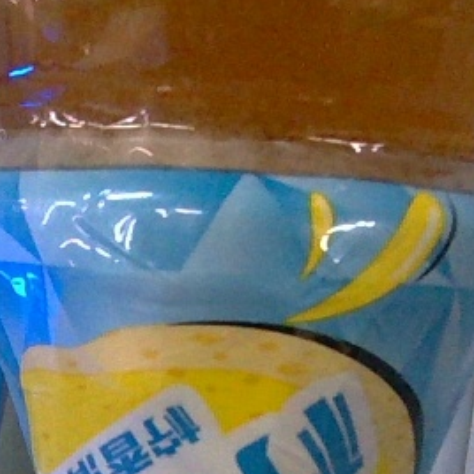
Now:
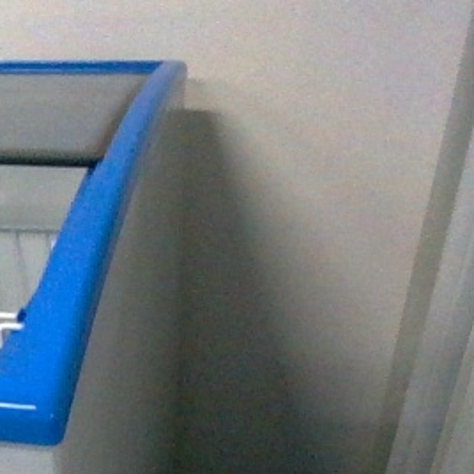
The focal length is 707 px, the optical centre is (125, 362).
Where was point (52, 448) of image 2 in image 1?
out of view
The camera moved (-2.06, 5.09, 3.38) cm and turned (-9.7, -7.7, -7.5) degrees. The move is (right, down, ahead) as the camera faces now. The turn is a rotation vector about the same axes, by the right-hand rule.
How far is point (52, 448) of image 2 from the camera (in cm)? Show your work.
In image 1: out of view, so can't triangulate
Estimated depth ~ 37.7 cm
